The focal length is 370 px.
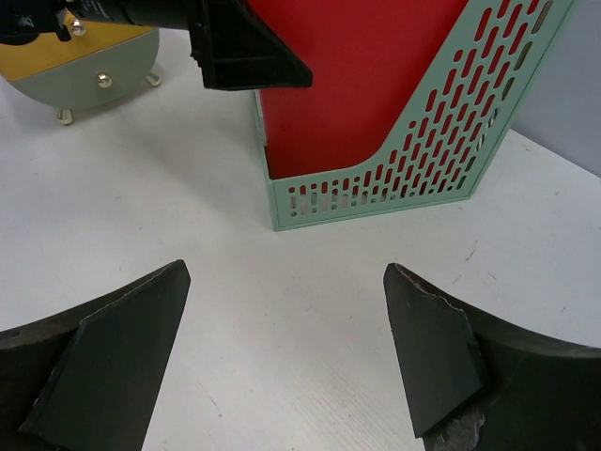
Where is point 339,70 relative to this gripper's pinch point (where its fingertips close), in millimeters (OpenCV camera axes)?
(39, -151, 159)

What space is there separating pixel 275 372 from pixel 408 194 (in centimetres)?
25.4

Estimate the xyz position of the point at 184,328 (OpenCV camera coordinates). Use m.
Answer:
(-0.123, 0.103, 0.387)

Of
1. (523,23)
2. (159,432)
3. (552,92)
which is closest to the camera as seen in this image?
(523,23)

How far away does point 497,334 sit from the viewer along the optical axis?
0.079 metres

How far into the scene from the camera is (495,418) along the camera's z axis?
2.75 inches

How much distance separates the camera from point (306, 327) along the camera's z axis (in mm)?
383

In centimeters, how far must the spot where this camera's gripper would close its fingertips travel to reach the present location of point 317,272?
27.3

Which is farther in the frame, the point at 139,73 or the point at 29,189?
the point at 139,73

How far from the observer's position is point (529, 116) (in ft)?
1.708

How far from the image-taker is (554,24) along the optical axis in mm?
291

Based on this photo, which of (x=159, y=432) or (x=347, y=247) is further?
(x=347, y=247)

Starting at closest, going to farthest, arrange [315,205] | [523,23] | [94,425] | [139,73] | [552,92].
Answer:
[94,425], [523,23], [315,205], [552,92], [139,73]

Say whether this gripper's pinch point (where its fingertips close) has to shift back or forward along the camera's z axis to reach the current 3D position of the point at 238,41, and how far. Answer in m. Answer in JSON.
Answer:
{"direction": "forward", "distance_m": 0.122}

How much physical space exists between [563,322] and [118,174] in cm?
57.5

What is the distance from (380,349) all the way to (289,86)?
262 millimetres

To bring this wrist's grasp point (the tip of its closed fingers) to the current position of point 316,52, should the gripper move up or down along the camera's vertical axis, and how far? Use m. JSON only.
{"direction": "up", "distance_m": 0.160}

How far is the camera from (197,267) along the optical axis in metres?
0.428

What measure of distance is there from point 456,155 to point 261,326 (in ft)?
0.919

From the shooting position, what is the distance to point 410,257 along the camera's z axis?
0.426m

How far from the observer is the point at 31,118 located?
1.943ft

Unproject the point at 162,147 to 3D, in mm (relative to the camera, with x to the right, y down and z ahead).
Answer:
(-204, -123, 543)

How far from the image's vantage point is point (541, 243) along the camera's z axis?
43.1cm

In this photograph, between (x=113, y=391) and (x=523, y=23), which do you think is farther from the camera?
(x=523, y=23)

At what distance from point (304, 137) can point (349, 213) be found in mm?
121

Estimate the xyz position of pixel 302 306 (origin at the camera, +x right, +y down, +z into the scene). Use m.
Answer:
(0.002, 0.081, 0.396)

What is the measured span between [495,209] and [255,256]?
304 millimetres
